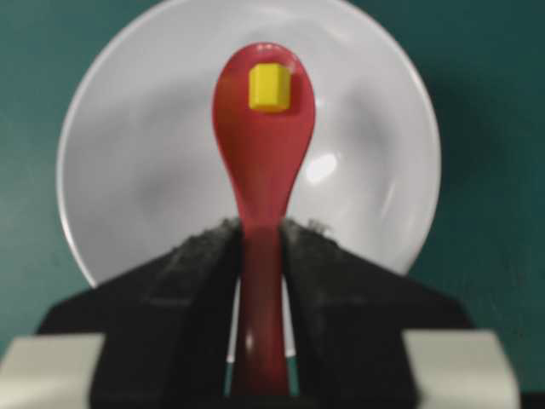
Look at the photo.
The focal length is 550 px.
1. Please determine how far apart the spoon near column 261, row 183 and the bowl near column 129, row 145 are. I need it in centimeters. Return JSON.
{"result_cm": 10.6}
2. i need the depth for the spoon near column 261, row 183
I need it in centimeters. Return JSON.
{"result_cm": 16.6}
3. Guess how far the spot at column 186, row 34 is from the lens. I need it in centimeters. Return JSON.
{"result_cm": 24.1}
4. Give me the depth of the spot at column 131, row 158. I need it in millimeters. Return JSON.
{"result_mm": 252}
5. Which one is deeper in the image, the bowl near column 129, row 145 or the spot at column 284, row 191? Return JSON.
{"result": "bowl near column 129, row 145"}
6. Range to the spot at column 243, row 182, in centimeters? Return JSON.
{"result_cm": 16.6}
